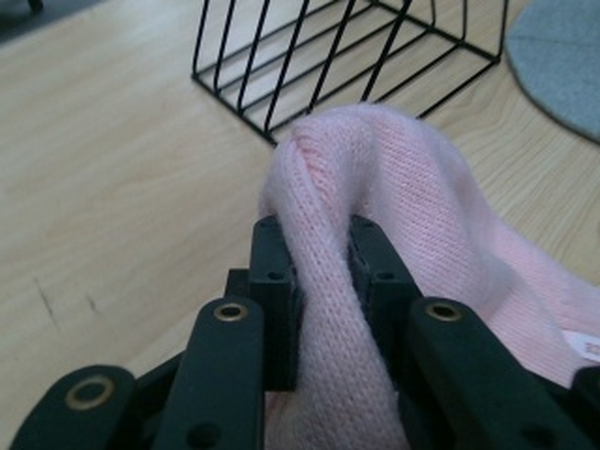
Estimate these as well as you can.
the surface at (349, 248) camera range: 3.7 inches
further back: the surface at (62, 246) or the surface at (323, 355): The surface at (62, 246)
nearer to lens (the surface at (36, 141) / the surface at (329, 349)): The surface at (329, 349)
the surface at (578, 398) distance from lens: 2.3 inches
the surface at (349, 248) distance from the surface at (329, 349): 1.0 inches
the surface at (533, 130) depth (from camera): 11.5 inches
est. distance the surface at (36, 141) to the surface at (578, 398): 13.6 inches
